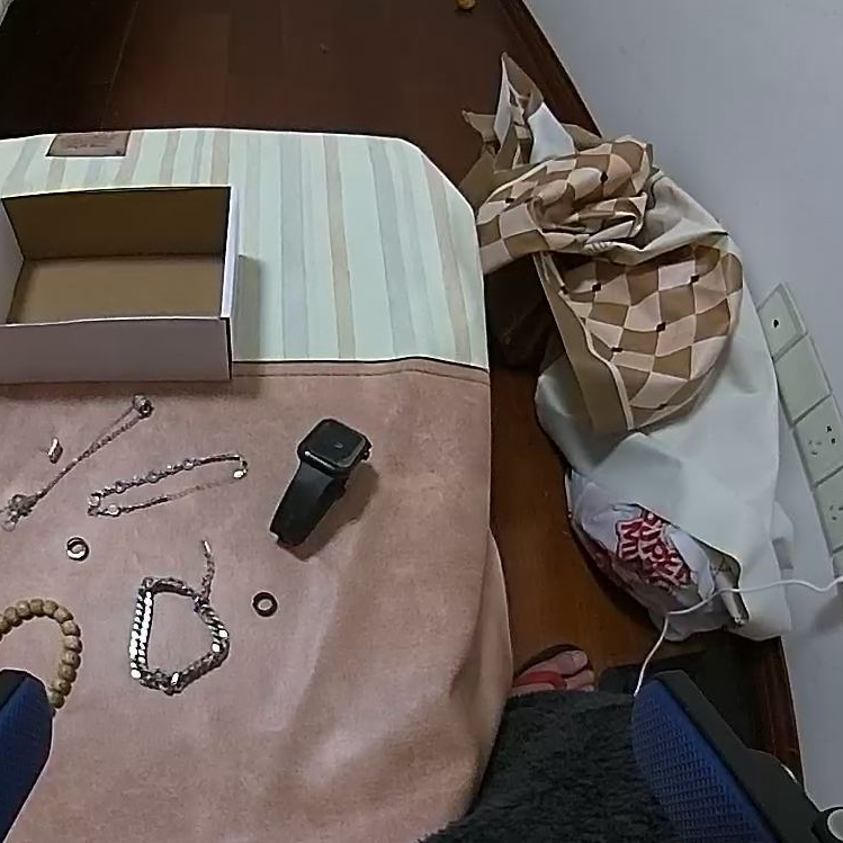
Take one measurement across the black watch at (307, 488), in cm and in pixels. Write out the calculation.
True size ≈ 7.7 cm
Endpoints: (276, 536), (349, 427)
Apparent size = √((349 - 276)² + (536 - 427)²) = 131 px
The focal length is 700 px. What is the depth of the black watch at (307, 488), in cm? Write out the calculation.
Distance = focal length · true size / apparent size = 700 · 7.7 / 131 = 41.1 cm
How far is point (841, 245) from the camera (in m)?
0.648
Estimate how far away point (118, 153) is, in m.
0.550
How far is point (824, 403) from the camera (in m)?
0.710
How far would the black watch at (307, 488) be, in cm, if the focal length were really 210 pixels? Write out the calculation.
Distance = focal length · true size / apparent size = 210 · 7.7 / 131 = 12.3 cm
